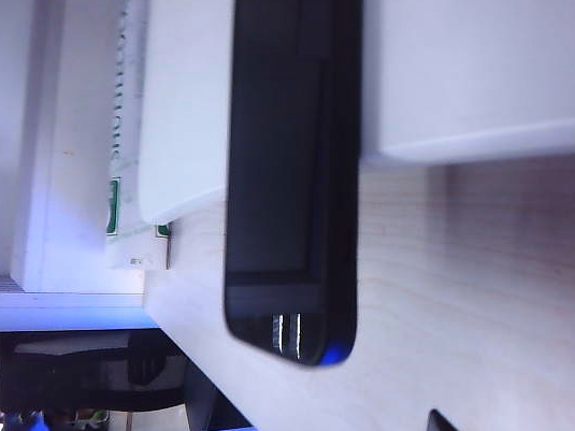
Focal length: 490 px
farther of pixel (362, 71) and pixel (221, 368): Pixel (221, 368).
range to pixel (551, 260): 5.7 inches.
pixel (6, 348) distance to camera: 55.5 inches.
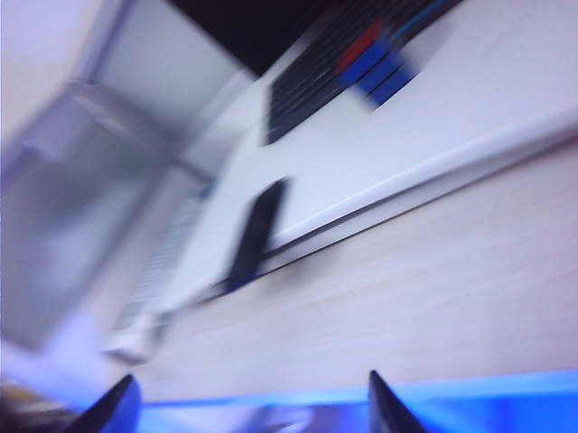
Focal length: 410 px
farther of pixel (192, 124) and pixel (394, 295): Pixel (192, 124).
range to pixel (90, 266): 35.2 inches.
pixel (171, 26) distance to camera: 32.8 inches.
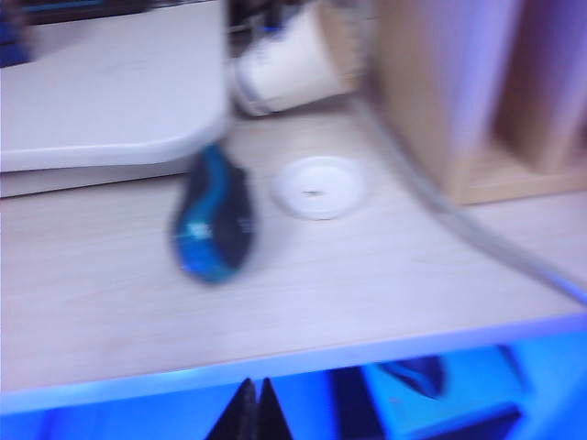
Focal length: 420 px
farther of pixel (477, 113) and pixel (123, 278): Pixel (123, 278).
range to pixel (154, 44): 15.4 inches.
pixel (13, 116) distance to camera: 12.6 inches.
